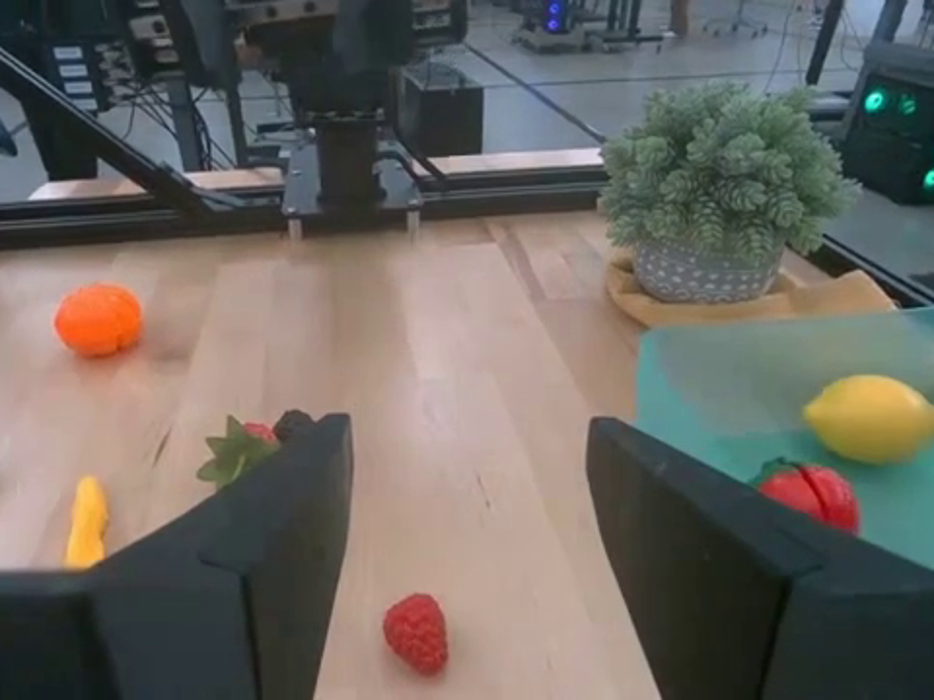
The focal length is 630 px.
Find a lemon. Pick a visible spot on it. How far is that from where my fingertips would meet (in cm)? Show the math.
Where the fingertips would meet: pixel (478, 454), depth ≈ 10.9 cm
Lemon: pixel (876, 417), depth ≈ 29.4 cm
Forward = object depth − fingertip depth = 29.4 − 10.9 = 18.5 cm
Right of the fingertips ≈ 20.6 cm
Down from the fingertips ≈ 1.5 cm
Distance = √(forward² + right² + down²) = √(18.5² + 20.6² + 1.5²) = 27.7 cm
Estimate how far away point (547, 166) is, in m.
0.666
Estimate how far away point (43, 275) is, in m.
0.516
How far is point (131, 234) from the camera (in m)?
0.567
